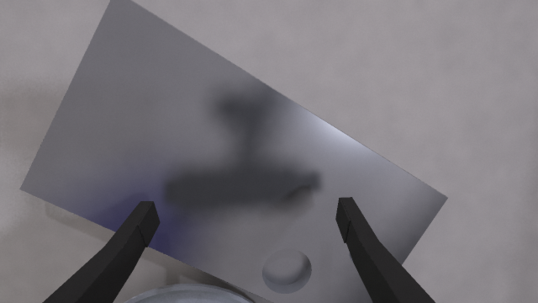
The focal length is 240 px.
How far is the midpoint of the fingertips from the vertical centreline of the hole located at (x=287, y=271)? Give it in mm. 54
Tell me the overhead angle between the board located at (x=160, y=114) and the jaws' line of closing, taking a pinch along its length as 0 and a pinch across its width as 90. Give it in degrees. 32
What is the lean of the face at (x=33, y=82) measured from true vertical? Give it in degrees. 90
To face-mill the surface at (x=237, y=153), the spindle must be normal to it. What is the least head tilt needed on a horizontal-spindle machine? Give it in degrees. 90
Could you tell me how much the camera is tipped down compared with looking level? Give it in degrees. 79
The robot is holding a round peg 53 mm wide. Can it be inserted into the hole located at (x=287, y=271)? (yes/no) no
